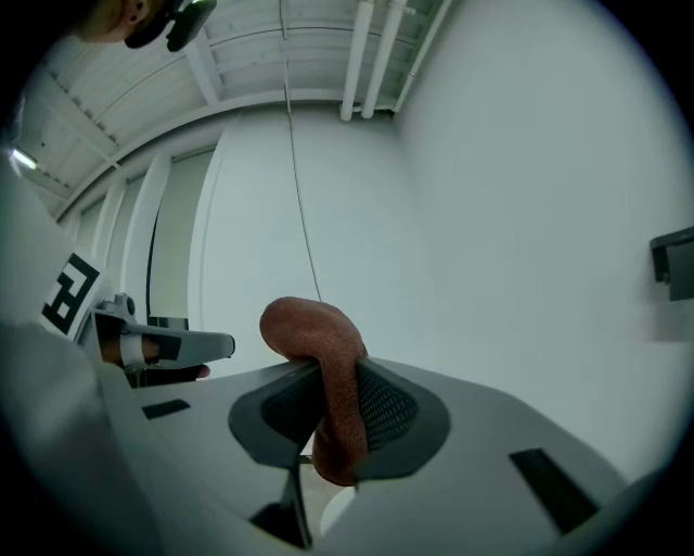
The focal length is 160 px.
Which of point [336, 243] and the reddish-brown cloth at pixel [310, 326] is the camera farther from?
point [336, 243]
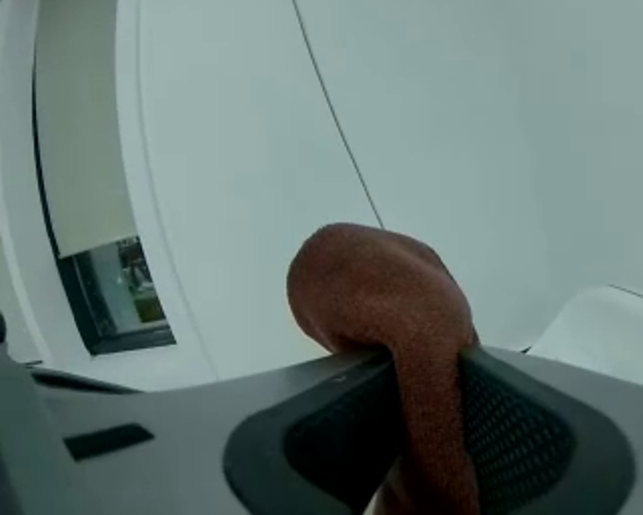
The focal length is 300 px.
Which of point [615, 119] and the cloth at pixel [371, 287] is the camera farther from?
point [615, 119]
